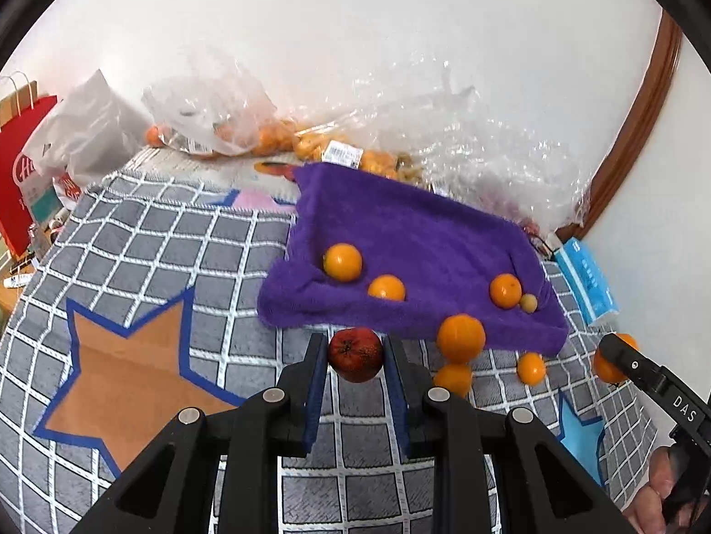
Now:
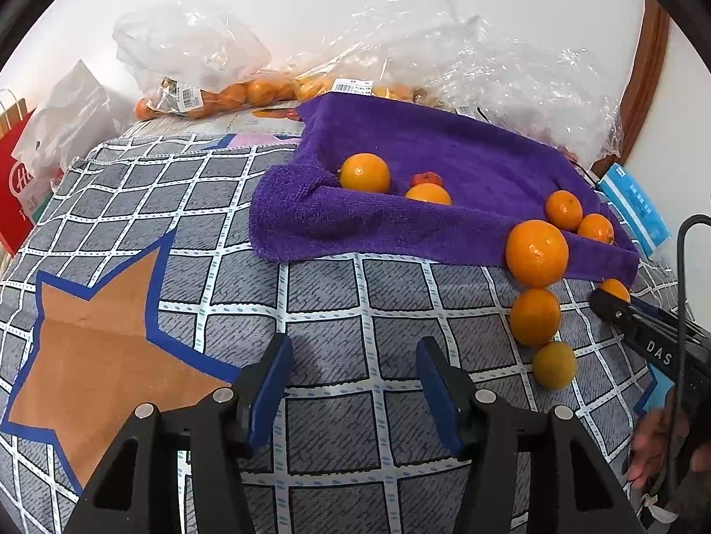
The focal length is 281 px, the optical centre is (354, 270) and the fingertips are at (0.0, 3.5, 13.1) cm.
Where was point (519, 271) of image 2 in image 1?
[444, 350]
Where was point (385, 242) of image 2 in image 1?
[351, 320]
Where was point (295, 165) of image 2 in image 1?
[295, 261]
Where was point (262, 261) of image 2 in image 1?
[265, 326]
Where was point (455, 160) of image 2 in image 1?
[422, 238]
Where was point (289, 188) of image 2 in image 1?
[290, 282]
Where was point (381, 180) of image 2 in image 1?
[355, 266]
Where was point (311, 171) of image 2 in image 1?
[304, 268]
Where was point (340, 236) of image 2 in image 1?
[321, 314]
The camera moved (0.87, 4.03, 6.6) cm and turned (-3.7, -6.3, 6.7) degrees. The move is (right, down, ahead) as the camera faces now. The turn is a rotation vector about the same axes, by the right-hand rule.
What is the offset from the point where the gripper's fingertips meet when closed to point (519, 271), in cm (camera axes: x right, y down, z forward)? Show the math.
Same point in image 1: (444, 350)
Lens distortion: too large to triangulate
Depth by eye ≈ 13.8 cm
Right of the camera ≈ 9.2 cm
Down from the camera ≈ 0.0 cm
Offset = (right, down, depth) − fingertips = (9.2, 0.0, 13.8) − (0.0, 3.5, 13.1) = (9.2, -3.5, 0.7) cm
Would the fingertips close on that exact spot? no
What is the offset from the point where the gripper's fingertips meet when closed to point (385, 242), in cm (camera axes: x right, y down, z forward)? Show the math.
Same point in image 1: (351, 320)
Lens distortion: small
With the camera's turn undone = (351, 320) rotated by (3.7, 6.3, -6.7) degrees = (387, 300)
Shift in y = 300 − 242 = 58 px
Pixels from centre = 300 − 270 = 30 px
Depth = (focal length × move down − pixels from centre × move ahead) / shift = (281 × 4.03 − 30 × 6.6) / 58 = (1132.43 − 198) / 58 = 934.43 / 58 = 16.1 cm
Right of the camera = (x − centre x) × depth / focal length = (385 − 354) × 16.1 / 281 = 1.8 cm
Down from the camera = (y − centre y) × depth / focal length = (242 − 270) × 16.1 / 281 = -1.6 cm
Offset = (right, down, depth) − fingertips = (1.8, -1.6, 16.1) − (0.0, 3.5, 13.1) = (1.8, -5.1, 3.0) cm
Would the fingertips close on that exact spot? no
